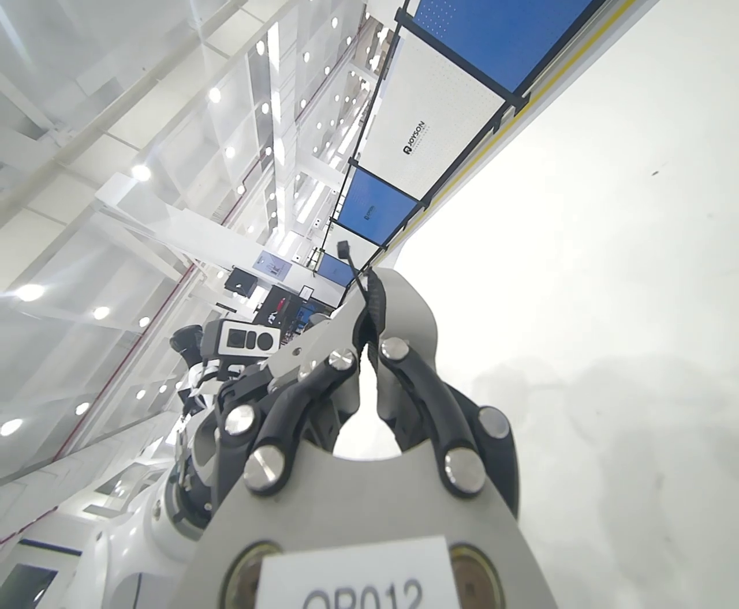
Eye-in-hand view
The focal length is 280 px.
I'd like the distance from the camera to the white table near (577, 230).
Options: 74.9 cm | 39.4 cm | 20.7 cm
20.7 cm
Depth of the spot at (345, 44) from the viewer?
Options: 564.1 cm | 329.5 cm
564.1 cm
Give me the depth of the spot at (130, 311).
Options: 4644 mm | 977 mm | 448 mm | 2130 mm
4644 mm
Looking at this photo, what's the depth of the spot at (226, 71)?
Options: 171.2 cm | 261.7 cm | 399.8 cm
399.8 cm
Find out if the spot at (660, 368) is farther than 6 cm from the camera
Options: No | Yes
Yes
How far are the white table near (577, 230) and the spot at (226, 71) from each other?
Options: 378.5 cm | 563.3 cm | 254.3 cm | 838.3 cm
563.3 cm
